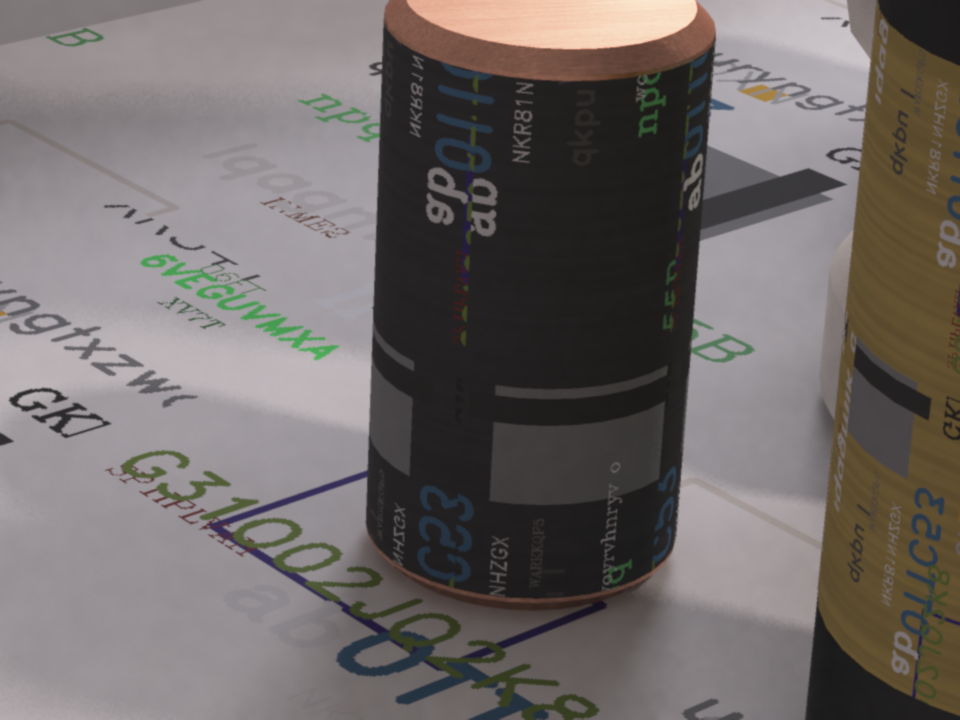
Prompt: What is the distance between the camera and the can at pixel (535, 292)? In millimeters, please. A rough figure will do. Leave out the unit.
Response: 653

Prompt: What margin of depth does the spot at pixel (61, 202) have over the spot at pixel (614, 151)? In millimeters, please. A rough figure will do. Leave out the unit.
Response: 232

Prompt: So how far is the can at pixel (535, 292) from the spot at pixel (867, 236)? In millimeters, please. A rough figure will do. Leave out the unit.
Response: 99

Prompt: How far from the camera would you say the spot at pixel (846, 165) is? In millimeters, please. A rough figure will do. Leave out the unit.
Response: 926

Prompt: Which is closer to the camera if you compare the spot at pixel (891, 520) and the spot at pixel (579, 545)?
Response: spot at pixel (891, 520)

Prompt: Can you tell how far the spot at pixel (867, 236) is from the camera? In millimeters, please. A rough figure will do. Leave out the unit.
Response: 572

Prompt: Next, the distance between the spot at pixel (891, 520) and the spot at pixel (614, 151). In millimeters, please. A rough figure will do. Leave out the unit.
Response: 105

